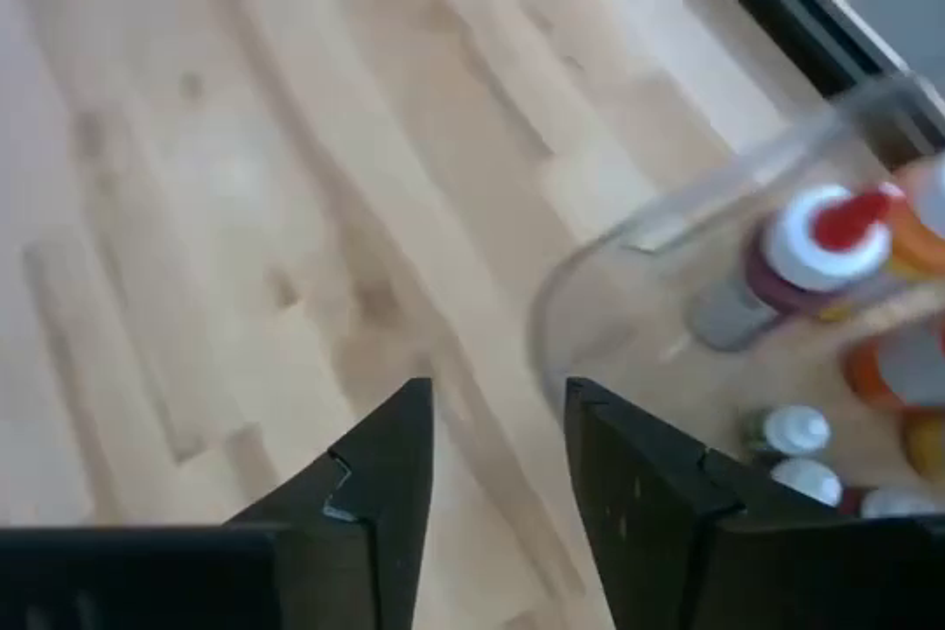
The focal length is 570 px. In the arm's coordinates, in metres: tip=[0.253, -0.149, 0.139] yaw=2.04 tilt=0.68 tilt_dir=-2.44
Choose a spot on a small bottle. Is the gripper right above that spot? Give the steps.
Small bottle: pixel (818, 245)
Spot straight below the gripper: (539, 455)
Offset right in the picture ≈ 0.085 m
Offset up in the picture ≈ 0.052 m
Picture right, in the arm's axes = (cos(yaw), sin(yaw)) = (cos(2.04), sin(2.04)) = (-0.452, 0.892)
Picture up, in the arm's axes = (-sin(yaw), cos(yaw)) = (-0.892, -0.452)
Move = offset right × picture right + offset up × picture up = 0.085 × (-0.452, 0.892) + 0.052 × (-0.892, -0.452) = (-0.085, 0.052) m
Goal = tip + move = (0.253, -0.149) + (-0.085, 0.052) = (0.168, -0.097) m
Length of the move = √((-0.085)² + 0.052²) = 0.100 m
Lined up (within 0.02 m)? 0.100 ≥ 0.02, so no
